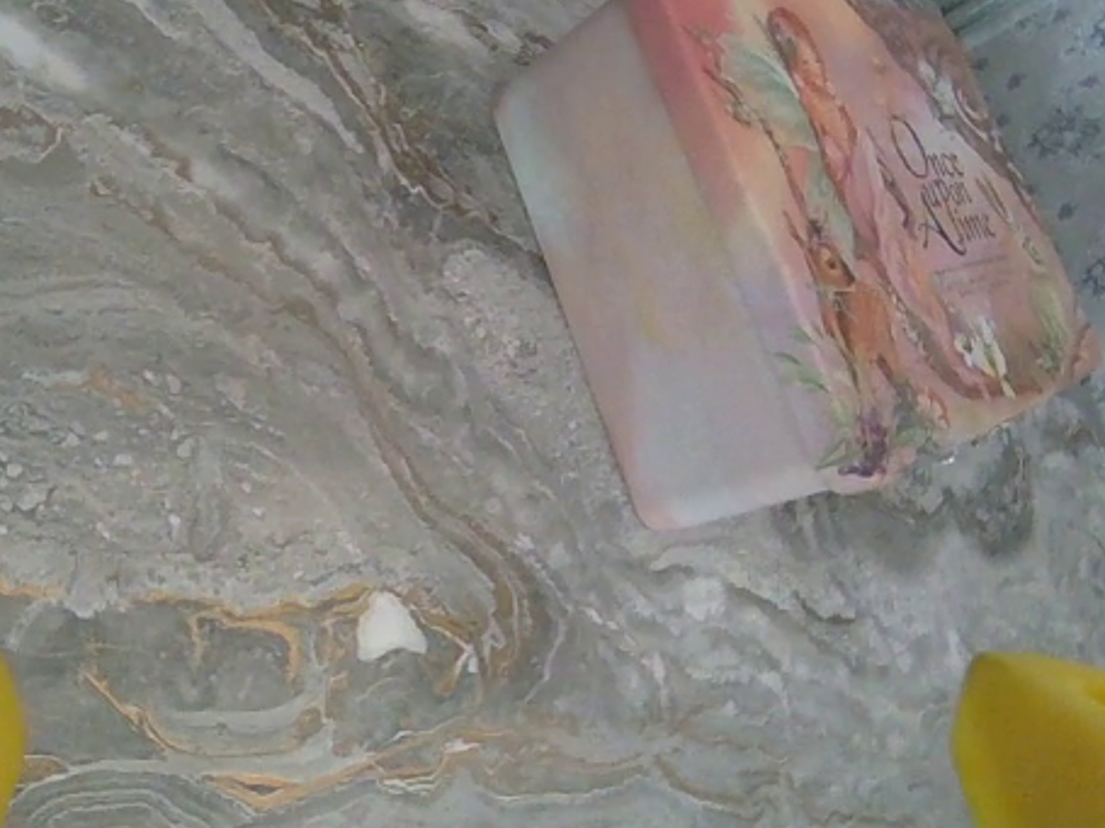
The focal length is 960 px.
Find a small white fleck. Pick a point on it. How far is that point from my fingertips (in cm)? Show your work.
Where the fingertips would meet: pixel (484, 707), depth ≈ 9.3 cm
Small white fleck: pixel (389, 625), depth ≈ 25.5 cm
Forward = object depth - fingertip depth = 25.5 - 9.3 = 16.2 cm
Right of the fingertips ≈ -2.3 cm
Down from the fingertips ≈ 3.9 cm
Distance = √(forward² + right² + down²) = √(16.2² + (-2.3)² + 3.9²) = 16.8 cm
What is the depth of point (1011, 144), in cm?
75.5
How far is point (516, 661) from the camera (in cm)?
27.7
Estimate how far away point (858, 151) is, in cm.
33.8
